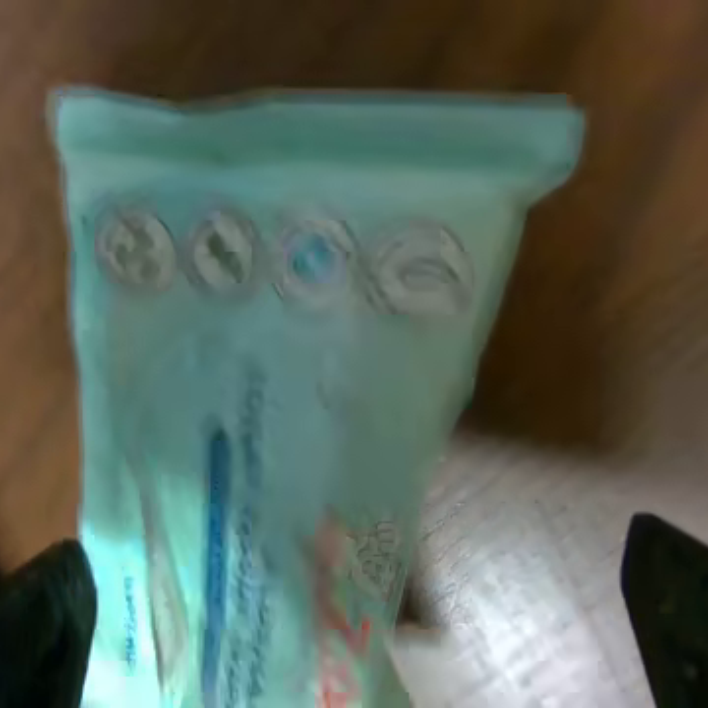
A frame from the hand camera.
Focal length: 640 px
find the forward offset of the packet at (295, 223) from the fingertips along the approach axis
Around 1.8 cm to go.
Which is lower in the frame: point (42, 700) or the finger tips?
Point (42, 700) is lower in the frame.
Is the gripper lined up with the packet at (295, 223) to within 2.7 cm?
no
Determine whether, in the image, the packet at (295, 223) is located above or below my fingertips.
The packet at (295, 223) appears above the fingertips in the image.
